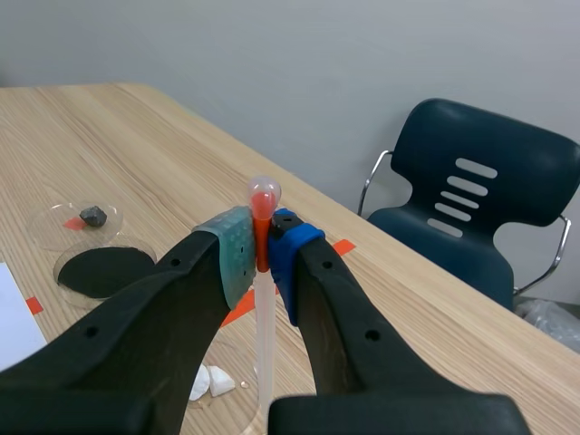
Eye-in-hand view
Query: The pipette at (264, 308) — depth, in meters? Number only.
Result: 0.134
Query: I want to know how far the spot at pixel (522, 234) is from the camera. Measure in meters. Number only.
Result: 1.103
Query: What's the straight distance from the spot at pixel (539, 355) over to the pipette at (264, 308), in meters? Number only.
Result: 0.366
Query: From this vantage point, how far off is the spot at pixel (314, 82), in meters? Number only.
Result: 1.038
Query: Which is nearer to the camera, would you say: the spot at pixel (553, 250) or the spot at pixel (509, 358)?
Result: spot at pixel (509, 358)
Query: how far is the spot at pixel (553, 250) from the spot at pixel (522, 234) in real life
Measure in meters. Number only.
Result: 0.127
